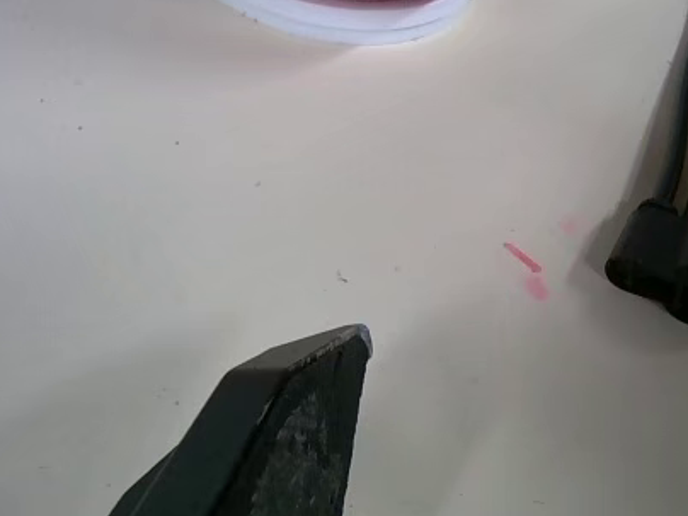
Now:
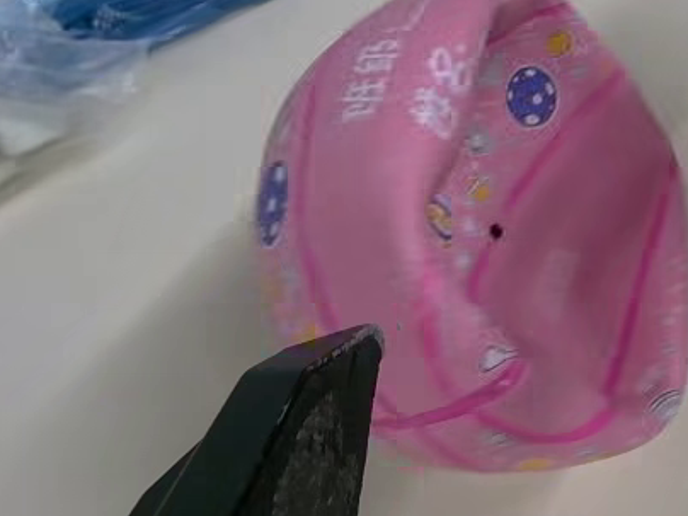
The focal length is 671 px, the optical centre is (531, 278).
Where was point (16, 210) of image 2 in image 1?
out of view
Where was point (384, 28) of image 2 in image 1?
out of view
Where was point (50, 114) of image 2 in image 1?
out of view
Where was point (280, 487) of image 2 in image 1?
on the gripper
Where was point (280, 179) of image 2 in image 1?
out of view
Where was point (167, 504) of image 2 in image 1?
on the gripper
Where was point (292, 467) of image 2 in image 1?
on the gripper
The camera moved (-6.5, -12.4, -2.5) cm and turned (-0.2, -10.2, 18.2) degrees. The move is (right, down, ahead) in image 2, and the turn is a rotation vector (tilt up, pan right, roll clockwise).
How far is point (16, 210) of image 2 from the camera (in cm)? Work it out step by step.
Same point in image 1: out of view, so can't triangulate
Estimated depth ≈ 33.4 cm
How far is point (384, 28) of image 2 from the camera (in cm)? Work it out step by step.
Same point in image 1: out of view, so can't triangulate
Estimated depth ≈ 18.3 cm
